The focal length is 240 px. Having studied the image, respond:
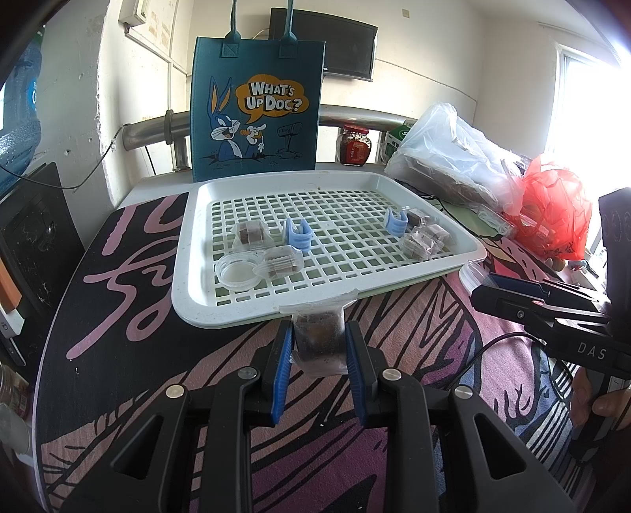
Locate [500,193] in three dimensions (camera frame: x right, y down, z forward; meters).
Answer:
(0.367, -0.144, 0.368)

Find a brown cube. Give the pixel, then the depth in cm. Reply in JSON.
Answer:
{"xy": [318, 338], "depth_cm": 11.1}

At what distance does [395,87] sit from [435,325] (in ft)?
6.436

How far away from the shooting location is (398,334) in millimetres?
181

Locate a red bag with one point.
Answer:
(552, 205)

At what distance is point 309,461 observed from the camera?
0.102 m

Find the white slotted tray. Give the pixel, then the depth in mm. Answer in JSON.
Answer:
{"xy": [205, 312], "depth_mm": 136}

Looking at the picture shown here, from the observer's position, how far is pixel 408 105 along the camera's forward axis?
156.5cm

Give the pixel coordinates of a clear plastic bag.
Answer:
(454, 158)

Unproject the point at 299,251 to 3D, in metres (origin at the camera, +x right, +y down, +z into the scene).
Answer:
(-0.015, -0.012, 0.211)

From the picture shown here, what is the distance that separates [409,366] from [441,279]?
0.122m

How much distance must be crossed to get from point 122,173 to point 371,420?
57.8cm

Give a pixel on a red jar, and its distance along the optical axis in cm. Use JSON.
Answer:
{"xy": [354, 145], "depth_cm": 52.8}

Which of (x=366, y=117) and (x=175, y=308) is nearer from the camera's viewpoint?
(x=175, y=308)

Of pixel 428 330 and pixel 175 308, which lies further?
pixel 428 330

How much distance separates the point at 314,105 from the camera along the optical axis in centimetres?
40.5

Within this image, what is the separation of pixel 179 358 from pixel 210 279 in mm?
74

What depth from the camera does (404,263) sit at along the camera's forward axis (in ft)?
0.773

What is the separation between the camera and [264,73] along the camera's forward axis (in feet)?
1.139

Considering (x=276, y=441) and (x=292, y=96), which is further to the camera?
(x=292, y=96)

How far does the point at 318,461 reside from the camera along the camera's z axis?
0.103 metres

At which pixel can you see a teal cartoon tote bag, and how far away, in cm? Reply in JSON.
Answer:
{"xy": [255, 115], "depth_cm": 39.2}

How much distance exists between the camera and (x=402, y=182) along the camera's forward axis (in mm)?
478
